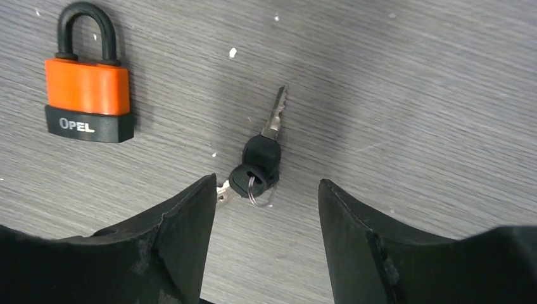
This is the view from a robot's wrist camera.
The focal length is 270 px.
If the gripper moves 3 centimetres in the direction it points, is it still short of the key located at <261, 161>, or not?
No.
